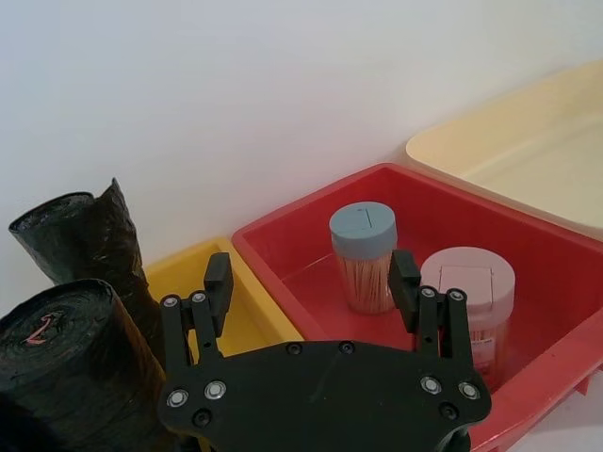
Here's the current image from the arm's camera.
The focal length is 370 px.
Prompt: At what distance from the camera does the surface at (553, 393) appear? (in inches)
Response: 6.3 inches

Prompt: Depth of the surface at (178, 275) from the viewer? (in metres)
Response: 0.332 metres

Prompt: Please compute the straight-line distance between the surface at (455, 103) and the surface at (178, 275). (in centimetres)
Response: 35.9 centimetres

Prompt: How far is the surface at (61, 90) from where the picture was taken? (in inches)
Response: 10.3 inches

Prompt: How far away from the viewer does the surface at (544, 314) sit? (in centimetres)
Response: 28.0 centimetres

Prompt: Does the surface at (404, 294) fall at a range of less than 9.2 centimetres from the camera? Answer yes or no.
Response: no

